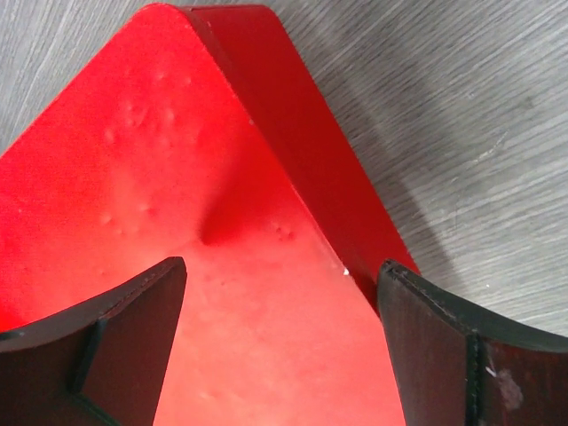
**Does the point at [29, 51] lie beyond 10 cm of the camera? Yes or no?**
yes

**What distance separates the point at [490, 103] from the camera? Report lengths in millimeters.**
153 mm

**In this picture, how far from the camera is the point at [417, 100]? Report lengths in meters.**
0.165 m

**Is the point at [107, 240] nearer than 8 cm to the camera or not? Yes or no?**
no

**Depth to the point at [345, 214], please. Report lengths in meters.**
0.160 m

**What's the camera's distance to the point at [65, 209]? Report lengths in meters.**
0.176 m

